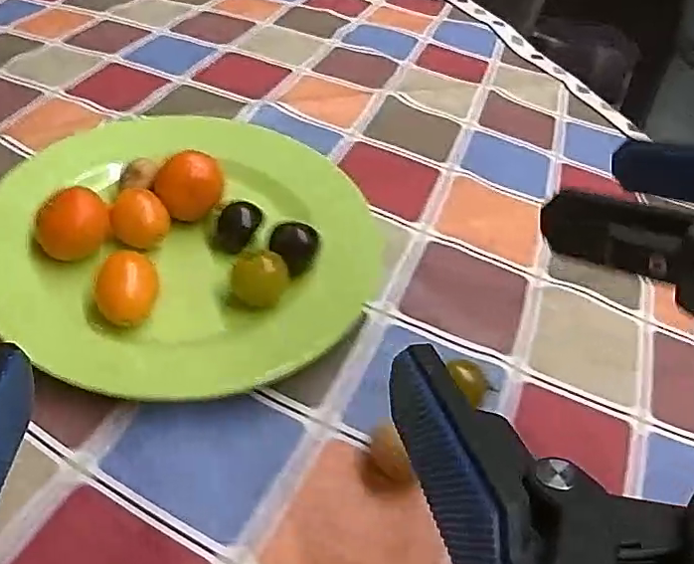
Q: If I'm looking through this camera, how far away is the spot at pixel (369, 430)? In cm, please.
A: It's roughly 26.8 centimeters from the lens.
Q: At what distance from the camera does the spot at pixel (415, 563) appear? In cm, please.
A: I'd estimate 22.7 centimeters.
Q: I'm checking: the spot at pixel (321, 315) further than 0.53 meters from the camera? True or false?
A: false
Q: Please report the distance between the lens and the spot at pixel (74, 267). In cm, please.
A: About 29.8 centimeters.
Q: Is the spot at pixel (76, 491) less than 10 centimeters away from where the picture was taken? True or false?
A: false
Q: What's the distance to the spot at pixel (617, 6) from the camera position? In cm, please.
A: Roughly 221.1 centimeters from the viewpoint.
